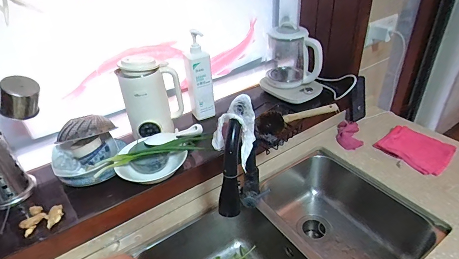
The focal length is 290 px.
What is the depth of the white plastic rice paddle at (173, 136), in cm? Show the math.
Edge pixels: (144, 142), (202, 128)
True span ≈ 18.1 cm
Span in the image = √((202 − 144)² + (142 − 128)²) = 60 px
Depth = focal length × true span / span in the image = 290 × 18.1 / 60 = 87.5 cm
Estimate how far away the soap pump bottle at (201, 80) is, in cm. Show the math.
Edge pixels: (193, 29), (204, 119)
True span ≈ 30.3 cm
Span in the image = √((204 − 193)² + (119 − 29)²) = 91 px
Depth = focal length × true span / span in the image = 290 × 30.3 / 91 = 96.6 cm
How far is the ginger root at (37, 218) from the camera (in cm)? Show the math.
Edge pixels: (18, 225), (62, 209)
True span ≈ 11.2 cm
Span in the image = √((62 − 18)² + (225 − 209)²) = 47 px
Depth = focal length × true span / span in the image = 290 × 11.2 / 47 = 69.1 cm
